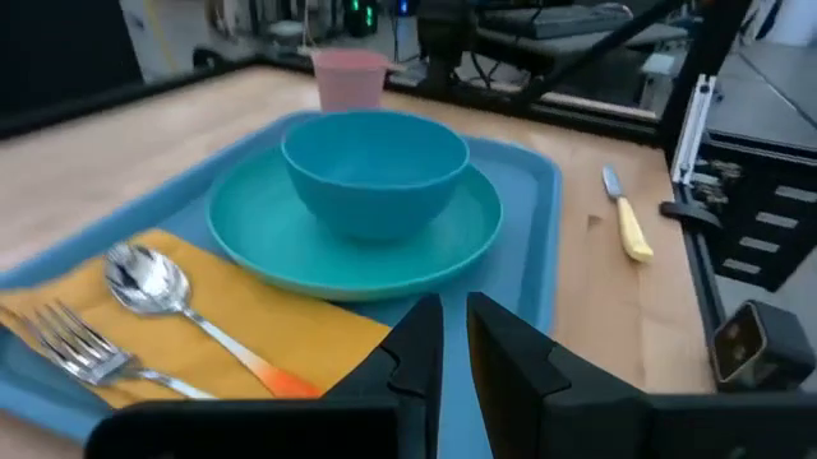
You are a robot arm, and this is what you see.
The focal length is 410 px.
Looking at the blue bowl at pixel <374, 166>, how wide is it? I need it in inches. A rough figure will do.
5 inches
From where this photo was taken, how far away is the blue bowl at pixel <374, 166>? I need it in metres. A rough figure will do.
0.40 metres
